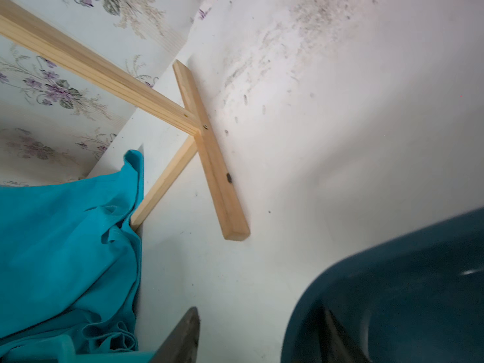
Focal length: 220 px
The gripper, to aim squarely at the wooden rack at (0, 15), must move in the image up.
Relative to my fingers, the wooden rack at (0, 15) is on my left.
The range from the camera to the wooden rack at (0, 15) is 13.2 cm.
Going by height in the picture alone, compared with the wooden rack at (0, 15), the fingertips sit lower.
